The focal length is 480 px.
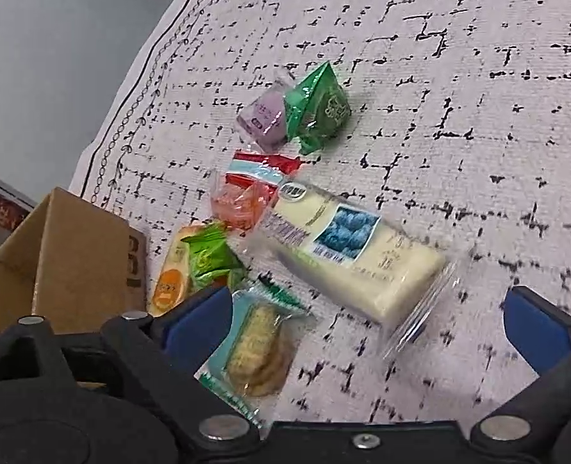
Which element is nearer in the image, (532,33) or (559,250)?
(559,250)

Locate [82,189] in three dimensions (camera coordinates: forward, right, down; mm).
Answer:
(531, -242, -44)

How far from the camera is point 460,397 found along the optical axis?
18.3cm

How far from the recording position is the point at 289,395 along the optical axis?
24.4cm

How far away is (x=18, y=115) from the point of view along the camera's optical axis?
1.27m

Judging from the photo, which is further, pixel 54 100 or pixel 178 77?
pixel 54 100

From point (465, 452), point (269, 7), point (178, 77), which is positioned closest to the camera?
point (465, 452)

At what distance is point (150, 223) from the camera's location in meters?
0.41

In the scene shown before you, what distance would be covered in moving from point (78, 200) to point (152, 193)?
0.08 metres

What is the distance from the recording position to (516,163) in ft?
0.67

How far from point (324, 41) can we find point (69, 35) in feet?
4.26

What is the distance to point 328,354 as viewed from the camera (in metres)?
0.24

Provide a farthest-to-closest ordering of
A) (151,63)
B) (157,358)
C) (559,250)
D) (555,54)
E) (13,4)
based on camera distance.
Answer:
(13,4), (151,63), (555,54), (559,250), (157,358)

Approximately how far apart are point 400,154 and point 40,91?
4.545 feet

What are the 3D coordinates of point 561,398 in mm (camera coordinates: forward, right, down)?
(60, 40, 26)

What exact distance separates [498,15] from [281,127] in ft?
0.54

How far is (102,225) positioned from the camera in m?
0.36

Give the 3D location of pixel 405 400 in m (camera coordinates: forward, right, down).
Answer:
(0.199, 0.051, 0.076)

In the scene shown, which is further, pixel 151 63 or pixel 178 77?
pixel 151 63

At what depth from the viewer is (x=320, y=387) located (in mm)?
234

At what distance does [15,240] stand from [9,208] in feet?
4.74

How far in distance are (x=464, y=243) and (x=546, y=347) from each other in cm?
11.7

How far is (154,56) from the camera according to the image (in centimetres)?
54.1
